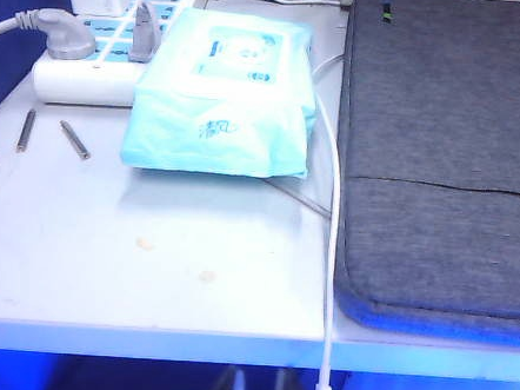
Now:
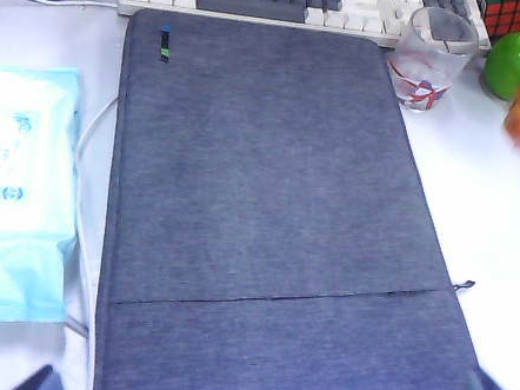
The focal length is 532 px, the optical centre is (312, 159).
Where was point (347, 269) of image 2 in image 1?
out of view
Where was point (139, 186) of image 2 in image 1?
[370, 100]
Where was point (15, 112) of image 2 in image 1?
[262, 33]
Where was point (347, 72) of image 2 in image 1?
out of view
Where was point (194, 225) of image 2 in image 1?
[429, 130]
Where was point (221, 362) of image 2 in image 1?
[477, 235]
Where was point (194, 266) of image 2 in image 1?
[433, 159]
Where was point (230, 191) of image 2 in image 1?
[463, 110]
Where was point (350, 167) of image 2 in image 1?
out of view
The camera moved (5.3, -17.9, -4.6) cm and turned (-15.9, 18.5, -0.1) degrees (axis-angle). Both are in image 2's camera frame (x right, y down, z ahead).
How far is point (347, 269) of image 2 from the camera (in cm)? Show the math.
Same point in image 1: out of view, so can't triangulate
Estimated depth ≈ 43.4 cm
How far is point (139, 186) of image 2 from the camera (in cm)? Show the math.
Same point in image 1: (370, 100)
Lens distortion: small
Without the rotation = (370, 100) rotated by (15.9, -18.5, 0.1) degrees = (193, -62)
Disparity in y = -62 − 186 = -248 px
Pixels from centre = -62 − 159 = -221 px
Depth = (focal length × move down − pixels from centre × move ahead) ÷ disparity = (532 × (-17.9) − (-221) × (-4.6)) ÷ (-248) = (-9522.8 − 1016.6) ÷ (-248) = -10539.4 ÷ (-248) = 42.5 cm
